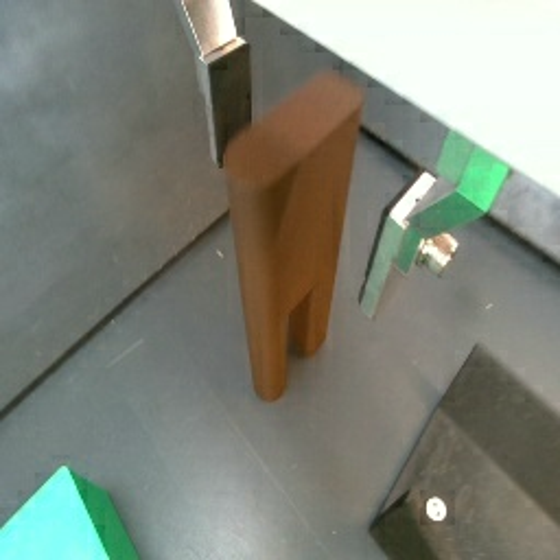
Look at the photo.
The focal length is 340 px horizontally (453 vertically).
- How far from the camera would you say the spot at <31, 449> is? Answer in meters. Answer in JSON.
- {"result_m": 0.228}
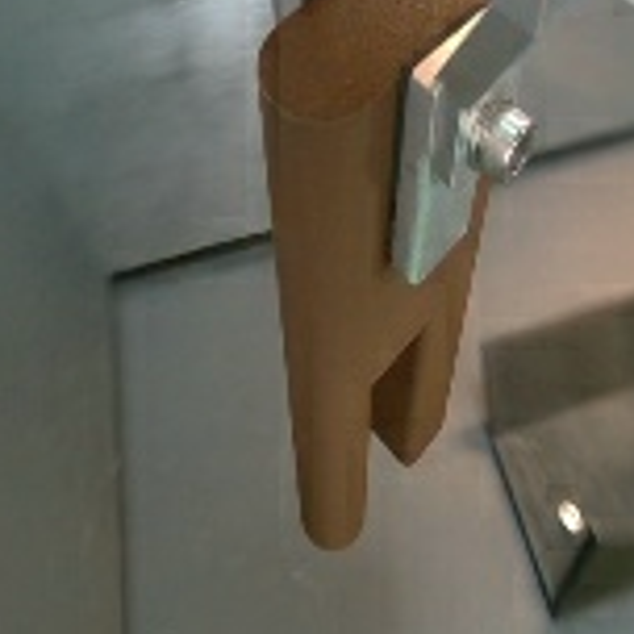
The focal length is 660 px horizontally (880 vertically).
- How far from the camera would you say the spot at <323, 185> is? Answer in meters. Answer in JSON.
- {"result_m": 0.129}
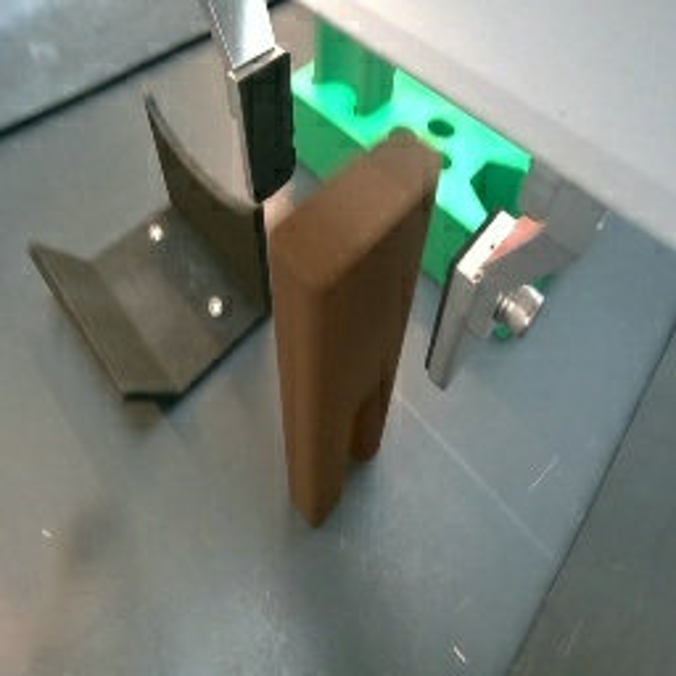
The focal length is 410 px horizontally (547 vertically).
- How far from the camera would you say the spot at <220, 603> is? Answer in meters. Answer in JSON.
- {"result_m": 0.209}
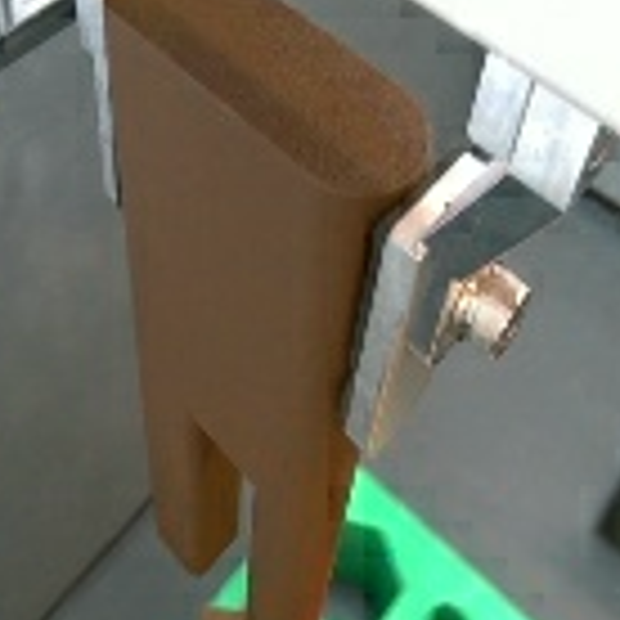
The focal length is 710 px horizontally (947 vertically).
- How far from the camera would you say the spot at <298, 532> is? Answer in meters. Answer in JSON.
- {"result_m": 0.173}
